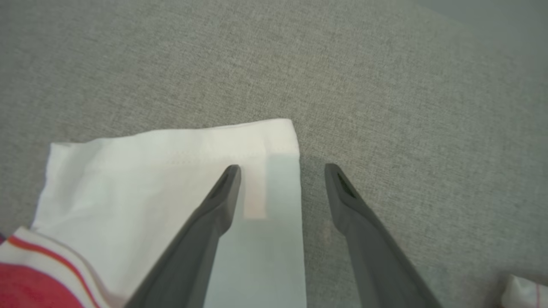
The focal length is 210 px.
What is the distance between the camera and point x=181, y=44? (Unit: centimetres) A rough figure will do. roughly 12 centimetres
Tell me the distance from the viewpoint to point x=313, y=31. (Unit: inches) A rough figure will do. roughly 5 inches
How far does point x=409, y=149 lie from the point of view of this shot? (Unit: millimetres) roughly 124 millimetres
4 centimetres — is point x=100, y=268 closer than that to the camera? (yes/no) no
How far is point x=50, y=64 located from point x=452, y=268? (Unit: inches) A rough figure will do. roughly 10 inches
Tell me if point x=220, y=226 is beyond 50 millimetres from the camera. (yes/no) yes
